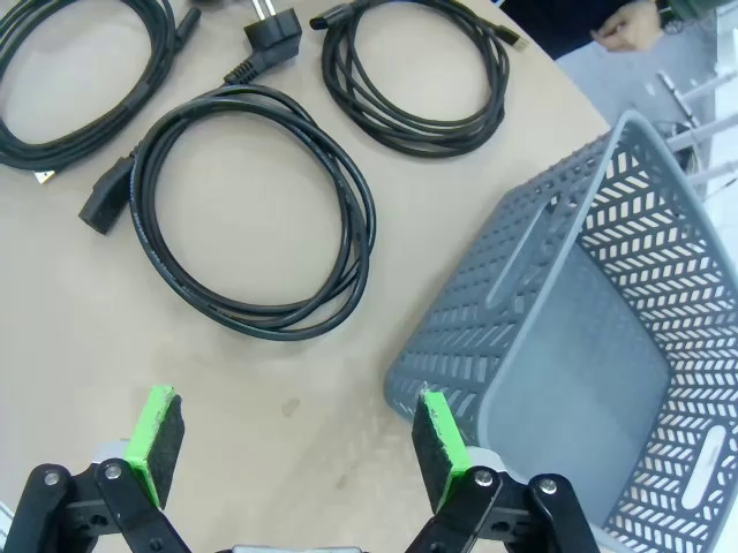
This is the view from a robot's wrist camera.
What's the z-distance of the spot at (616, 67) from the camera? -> The depth of the spot at (616, 67) is 69.5 in.
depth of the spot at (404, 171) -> The camera sees the spot at (404, 171) at a depth of 11.4 in.
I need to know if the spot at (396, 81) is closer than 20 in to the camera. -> Yes.
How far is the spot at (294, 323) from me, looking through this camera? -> The spot at (294, 323) lies at roughly 9.6 in from the camera.
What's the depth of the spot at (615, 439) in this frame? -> In camera coordinates, the spot at (615, 439) has a depth of 12.9 in.
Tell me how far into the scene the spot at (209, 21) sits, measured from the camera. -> The spot at (209, 21) has a depth from the camera of 10.0 in.
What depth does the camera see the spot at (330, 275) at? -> In this image, the depth of the spot at (330, 275) is roughly 10.0 in.
